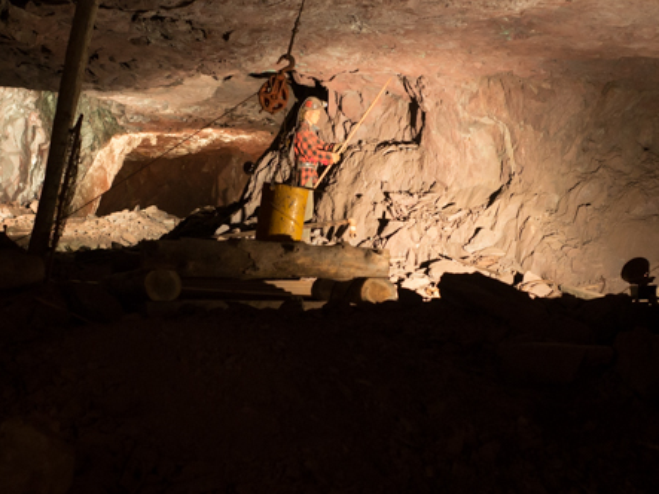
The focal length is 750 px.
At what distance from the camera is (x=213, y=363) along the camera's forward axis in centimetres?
392

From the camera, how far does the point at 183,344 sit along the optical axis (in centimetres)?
409

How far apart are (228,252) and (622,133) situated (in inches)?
242

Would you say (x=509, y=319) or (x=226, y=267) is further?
(x=226, y=267)

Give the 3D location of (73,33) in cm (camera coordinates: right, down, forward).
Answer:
(-209, -175, 580)

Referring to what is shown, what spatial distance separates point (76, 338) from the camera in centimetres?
422

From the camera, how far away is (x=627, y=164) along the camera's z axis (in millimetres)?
10619

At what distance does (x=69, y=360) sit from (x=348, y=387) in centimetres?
148

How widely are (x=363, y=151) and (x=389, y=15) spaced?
127 inches

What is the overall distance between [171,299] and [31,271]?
42.3 inches

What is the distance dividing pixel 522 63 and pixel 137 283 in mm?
6447

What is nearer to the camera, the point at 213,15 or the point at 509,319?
the point at 509,319

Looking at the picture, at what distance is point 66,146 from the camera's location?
5.72 metres

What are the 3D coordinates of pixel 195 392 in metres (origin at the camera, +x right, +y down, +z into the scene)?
(-0.66, 0.71, 3.69)

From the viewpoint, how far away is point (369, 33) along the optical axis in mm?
8878

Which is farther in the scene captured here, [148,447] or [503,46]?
[503,46]

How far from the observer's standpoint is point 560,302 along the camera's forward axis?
521cm

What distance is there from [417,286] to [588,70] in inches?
138

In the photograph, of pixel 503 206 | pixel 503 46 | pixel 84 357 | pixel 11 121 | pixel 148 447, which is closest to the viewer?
pixel 148 447

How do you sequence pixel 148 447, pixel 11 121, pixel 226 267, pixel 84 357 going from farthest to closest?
pixel 11 121
pixel 226 267
pixel 84 357
pixel 148 447

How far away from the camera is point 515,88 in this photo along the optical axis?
10.7m

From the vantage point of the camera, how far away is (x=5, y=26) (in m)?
8.02

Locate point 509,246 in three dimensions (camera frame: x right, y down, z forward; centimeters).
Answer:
(244, -4, 1102)
